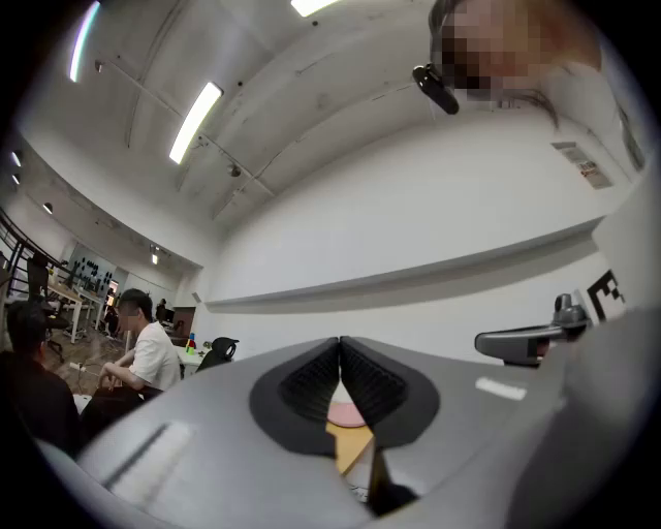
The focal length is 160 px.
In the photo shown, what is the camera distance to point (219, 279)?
7.063 ft

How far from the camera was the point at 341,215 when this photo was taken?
1.207 metres

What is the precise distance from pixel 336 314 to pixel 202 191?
323.5cm

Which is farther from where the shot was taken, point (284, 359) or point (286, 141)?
point (286, 141)

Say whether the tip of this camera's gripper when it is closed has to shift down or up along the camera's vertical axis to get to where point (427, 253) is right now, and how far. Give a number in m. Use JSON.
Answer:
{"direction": "up", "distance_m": 0.098}

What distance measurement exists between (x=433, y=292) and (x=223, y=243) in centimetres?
365.2

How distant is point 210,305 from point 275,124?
116.15 inches

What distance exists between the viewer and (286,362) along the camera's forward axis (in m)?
0.072

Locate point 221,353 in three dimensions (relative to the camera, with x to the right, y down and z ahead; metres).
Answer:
(-0.774, 0.636, 0.842)

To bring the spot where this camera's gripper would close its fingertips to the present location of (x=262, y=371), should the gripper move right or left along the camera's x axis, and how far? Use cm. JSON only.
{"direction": "left", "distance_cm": 4.2}

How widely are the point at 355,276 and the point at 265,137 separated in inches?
82.56

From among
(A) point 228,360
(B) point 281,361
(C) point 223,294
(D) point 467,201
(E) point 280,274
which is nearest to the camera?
(B) point 281,361

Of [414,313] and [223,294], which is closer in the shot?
[414,313]

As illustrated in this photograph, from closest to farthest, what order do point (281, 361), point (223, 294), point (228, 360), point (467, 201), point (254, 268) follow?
point (281, 361), point (467, 201), point (228, 360), point (254, 268), point (223, 294)

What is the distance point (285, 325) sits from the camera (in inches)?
48.42

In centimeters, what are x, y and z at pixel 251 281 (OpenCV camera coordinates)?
(-86.8, 20.4, 152.4)

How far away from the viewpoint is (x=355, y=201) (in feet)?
3.903

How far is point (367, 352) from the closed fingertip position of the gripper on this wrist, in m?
0.030

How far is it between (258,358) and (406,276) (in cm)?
89.7

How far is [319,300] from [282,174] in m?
1.786

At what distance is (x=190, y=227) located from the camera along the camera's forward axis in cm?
228.4

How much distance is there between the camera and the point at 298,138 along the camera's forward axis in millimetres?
1407

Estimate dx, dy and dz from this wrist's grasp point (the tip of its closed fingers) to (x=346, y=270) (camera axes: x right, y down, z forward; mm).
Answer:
(75, -5, 840)

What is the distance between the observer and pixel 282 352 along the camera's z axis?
83mm

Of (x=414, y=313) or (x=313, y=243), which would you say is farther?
(x=313, y=243)

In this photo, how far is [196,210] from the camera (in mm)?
2416

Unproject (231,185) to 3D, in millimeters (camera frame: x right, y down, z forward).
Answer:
(-1718, -1307, 2189)
